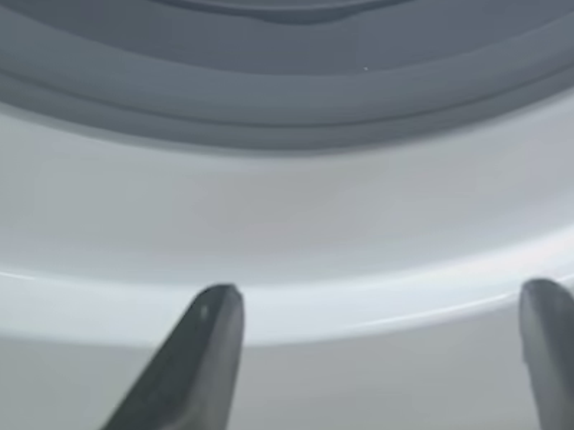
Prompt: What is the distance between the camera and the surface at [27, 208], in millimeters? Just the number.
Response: 252

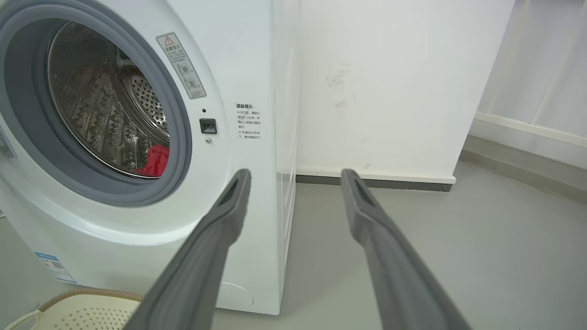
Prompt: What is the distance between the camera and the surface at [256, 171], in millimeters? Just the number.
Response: 338

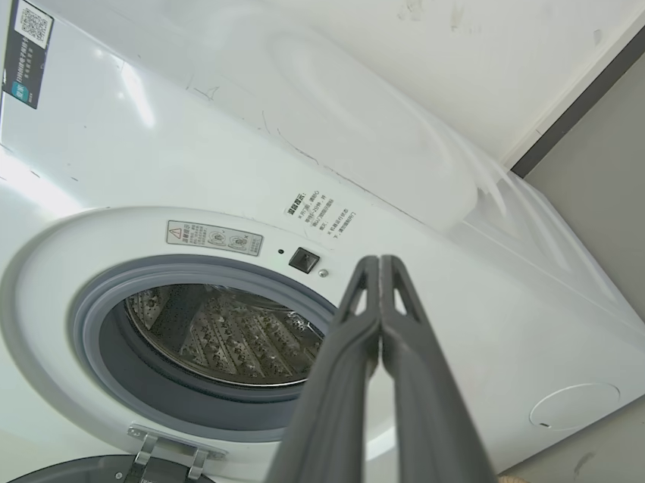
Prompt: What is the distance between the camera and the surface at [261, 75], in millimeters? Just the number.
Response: 355

